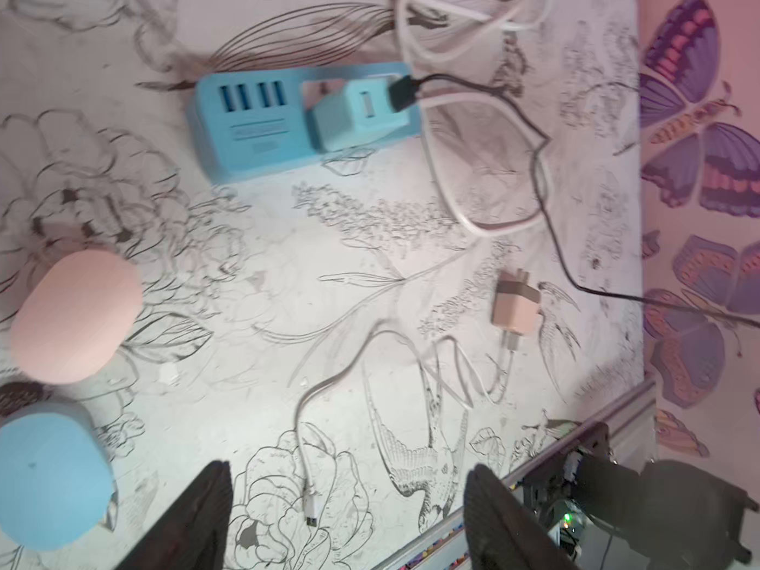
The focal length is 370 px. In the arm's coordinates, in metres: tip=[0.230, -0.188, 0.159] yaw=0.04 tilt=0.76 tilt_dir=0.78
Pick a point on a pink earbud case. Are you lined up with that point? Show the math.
Pink earbud case: pixel (74, 316)
Where the gripper would land if lowered straight down: (205, 370)
Offset right in the image ≈ -0.062 m
Offset up in the image ≈ 0.034 m
Image right, in the arm's axes = (cos(yaw), sin(yaw)) = (cos(0.04), sin(0.04)) = (0.999, 0.040)
Image up, in the arm's axes = (-sin(yaw), cos(yaw)) = (-0.040, 0.999)
Move = offset right × image right + offset up × image up = -0.062 × (0.999, 0.040) + 0.034 × (-0.040, 0.999) = (-0.063, 0.031) m
New position = tip + move = (0.230, -0.188) + (-0.063, 0.031) = (0.167, -0.157) m
Distance to move = √((-0.063)² + 0.031²) = 0.070 m
Lined up (within 0.02 m)? 0.070 ≥ 0.02, so no
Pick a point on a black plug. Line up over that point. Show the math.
Black plug: pixel (402, 91)
Where the gripper would land if lowered straight down: (205, 370)
Offset right in the image ≈ 0.076 m
Offset up in the image ≈ 0.140 m
Image right, in the arm's axes = (cos(yaw), sin(yaw)) = (cos(0.04), sin(0.04)) = (0.999, 0.040)
Image up, in the arm's axes = (-sin(yaw), cos(yaw)) = (-0.040, 0.999)
Move = offset right × image right + offset up × image up = 0.076 × (0.999, 0.040) + 0.140 × (-0.040, 0.999) = (0.070, 0.143) m
New position = tip + move = (0.230, -0.188) + (0.070, 0.143) = (0.300, -0.045) m
Distance to move = √(0.070² + 0.143²) = 0.159 m
Lined up before the move (within 0.02 m)? 0.159 ≥ 0.02, so no
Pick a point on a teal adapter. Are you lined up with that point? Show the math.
Teal adapter: pixel (360, 115)
Where the gripper would land if lowered straight down: (205, 370)
Offset right in the image ≈ 0.056 m
Offset up in the image ≈ 0.128 m
Image right, in the arm's axes = (cos(yaw), sin(yaw)) = (cos(0.04), sin(0.04)) = (0.999, 0.040)
Image up, in the arm's axes = (-sin(yaw), cos(yaw)) = (-0.040, 0.999)
Move = offset right × image right + offset up × image up = 0.056 × (0.999, 0.040) + 0.128 × (-0.040, 0.999) = (0.051, 0.130) m
New position = tip + move = (0.230, -0.188) + (0.051, 0.130) = (0.281, -0.058) m
Distance to move = √(0.051² + 0.130²) = 0.140 m
Lined up (within 0.02 m)? 0.140 ≥ 0.02, so no
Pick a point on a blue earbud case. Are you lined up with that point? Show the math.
Blue earbud case: pixel (43, 474)
Where the gripper would land if lowered straight down: (205, 370)
Offset right in the image ≈ -0.072 m
Offset up in the image ≈ -0.028 m
Image right, in the arm's axes = (cos(yaw), sin(yaw)) = (cos(0.04), sin(0.04)) = (0.999, 0.040)
Image up, in the arm's axes = (-sin(yaw), cos(yaw)) = (-0.040, 0.999)
Move = offset right × image right + offset up × image up = -0.072 × (0.999, 0.040) + (-0.028) × (-0.040, 0.999) = (-0.071, -0.031) m
New position = tip + move = (0.230, -0.188) + (-0.071, -0.031) = (0.159, -0.219) m
Distance to move = √((-0.071)² + (-0.031)²) = 0.077 m
Lined up (within 0.02 m)? 0.077 ≥ 0.02, so no
